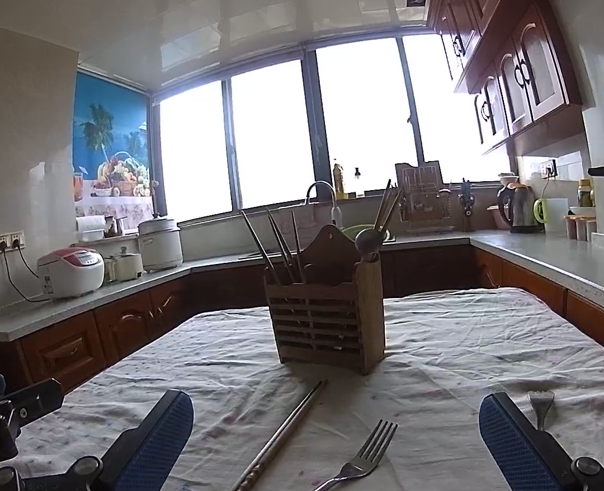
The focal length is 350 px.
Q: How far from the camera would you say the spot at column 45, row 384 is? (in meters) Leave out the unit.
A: 0.15
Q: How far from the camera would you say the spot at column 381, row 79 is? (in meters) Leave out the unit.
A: 2.19
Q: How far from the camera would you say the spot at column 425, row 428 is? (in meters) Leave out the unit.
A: 0.26
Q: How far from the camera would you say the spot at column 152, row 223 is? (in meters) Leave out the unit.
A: 1.90
